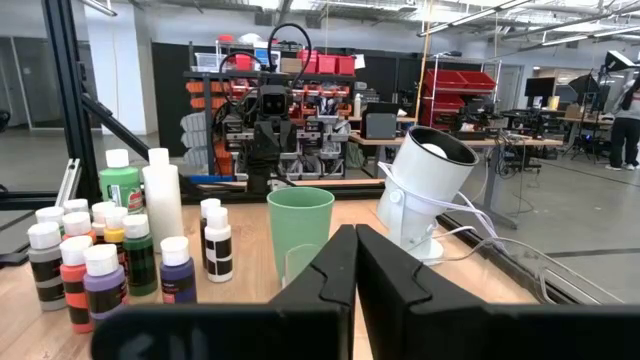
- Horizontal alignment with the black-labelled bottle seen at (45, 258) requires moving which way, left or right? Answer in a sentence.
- Horizontally, the black-labelled bottle seen at (45, 258) is offset from the gripper to the left.
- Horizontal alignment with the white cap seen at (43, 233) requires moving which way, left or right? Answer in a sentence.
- Horizontally, the white cap seen at (43, 233) is offset from the gripper to the left.
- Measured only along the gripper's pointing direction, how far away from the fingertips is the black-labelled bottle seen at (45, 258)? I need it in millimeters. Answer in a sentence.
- Along where the gripper points, the separation between its tips and the black-labelled bottle seen at (45, 258) is 209 mm.
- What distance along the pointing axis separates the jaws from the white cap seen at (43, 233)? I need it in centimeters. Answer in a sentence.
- Looking down the gripper's axis, the fingertips are behind the white cap seen at (43, 233) by 21.7 cm.
